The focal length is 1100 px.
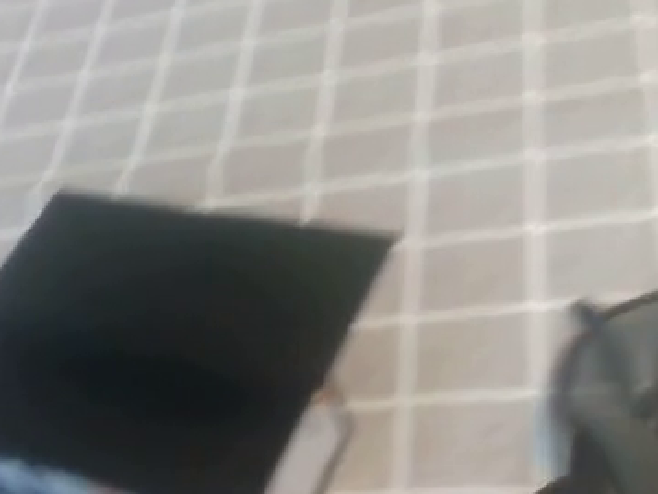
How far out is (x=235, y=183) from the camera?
52.9 centimetres

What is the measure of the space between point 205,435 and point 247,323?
1.95 inches

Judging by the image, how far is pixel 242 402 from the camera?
1.295 feet

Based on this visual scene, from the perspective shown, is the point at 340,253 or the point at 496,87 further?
the point at 496,87

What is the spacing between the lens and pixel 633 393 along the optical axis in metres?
0.398

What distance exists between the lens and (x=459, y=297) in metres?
0.449

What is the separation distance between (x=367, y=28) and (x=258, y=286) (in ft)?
0.667

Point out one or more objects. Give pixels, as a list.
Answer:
- glasses case [150, 378]

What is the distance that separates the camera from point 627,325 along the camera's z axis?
16.47 inches

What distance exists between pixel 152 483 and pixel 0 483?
0.081 meters

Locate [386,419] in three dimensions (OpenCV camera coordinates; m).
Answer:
(0.021, 0.065, 0.418)

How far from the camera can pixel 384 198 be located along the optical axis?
49.6cm

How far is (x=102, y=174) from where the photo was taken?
22.03 inches

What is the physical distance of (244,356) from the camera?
16.05 inches

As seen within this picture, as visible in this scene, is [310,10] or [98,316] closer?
[98,316]

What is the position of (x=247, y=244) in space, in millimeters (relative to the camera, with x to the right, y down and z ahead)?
(-33, -1, 447)

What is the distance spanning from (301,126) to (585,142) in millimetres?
134

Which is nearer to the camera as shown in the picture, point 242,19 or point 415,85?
point 415,85
